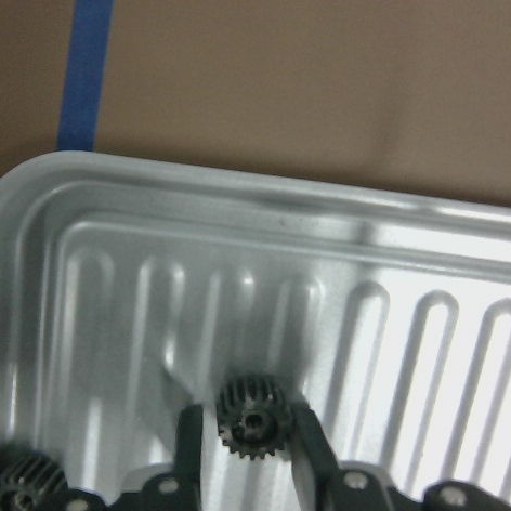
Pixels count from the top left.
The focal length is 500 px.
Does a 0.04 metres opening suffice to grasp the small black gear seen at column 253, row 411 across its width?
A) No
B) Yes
B
